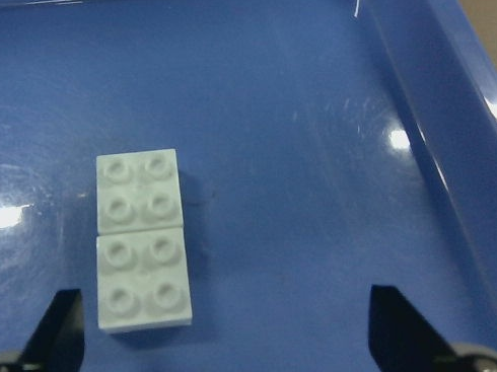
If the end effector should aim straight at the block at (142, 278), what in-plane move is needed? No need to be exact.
left 29 mm, up 5 mm
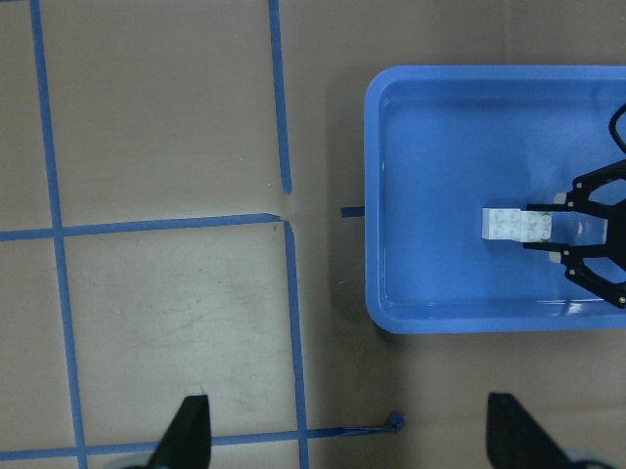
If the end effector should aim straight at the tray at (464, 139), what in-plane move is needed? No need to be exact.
right 144 mm, up 126 mm
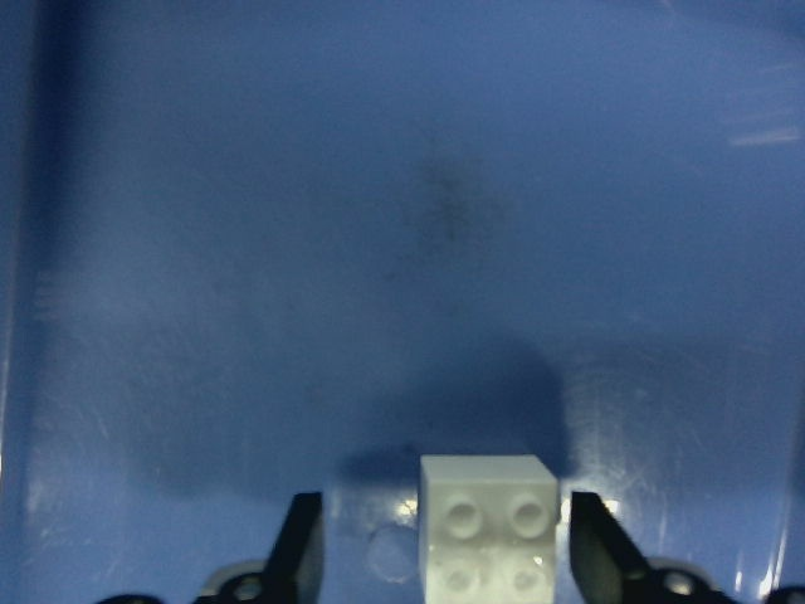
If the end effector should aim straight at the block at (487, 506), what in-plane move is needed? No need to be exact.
right 7 mm, up 11 mm
